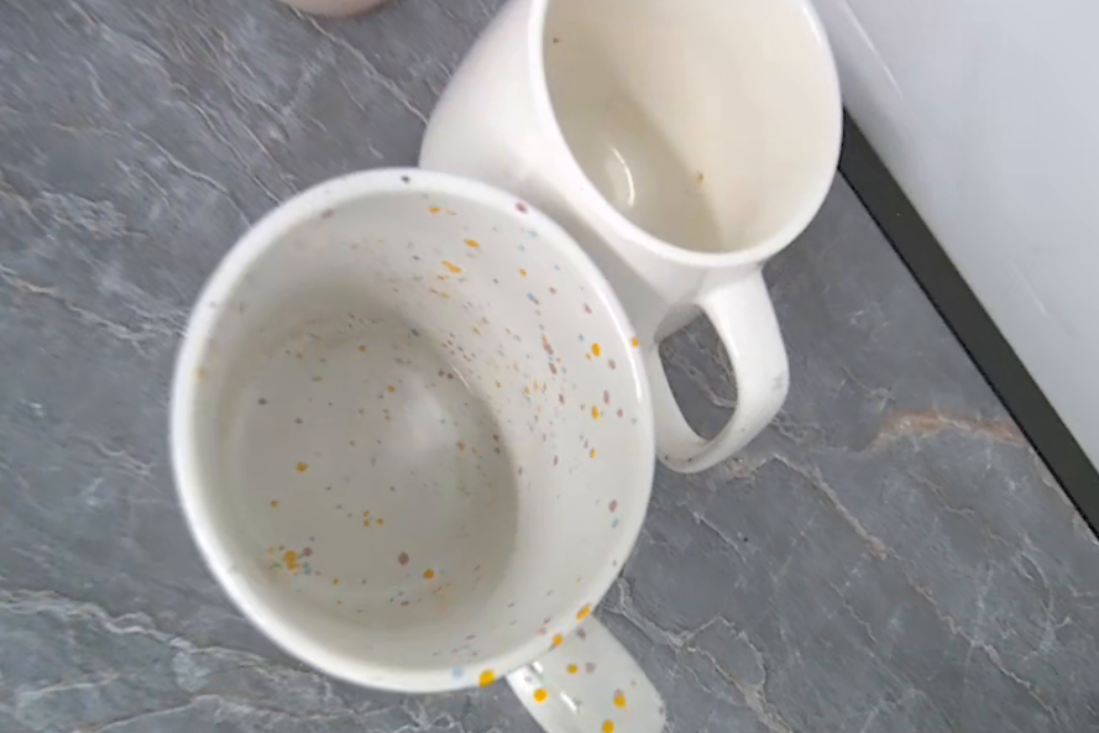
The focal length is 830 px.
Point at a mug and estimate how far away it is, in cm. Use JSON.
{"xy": [413, 439], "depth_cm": 23.6}
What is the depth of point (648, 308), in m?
0.204
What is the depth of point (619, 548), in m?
0.162
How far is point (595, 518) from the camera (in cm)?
17.4
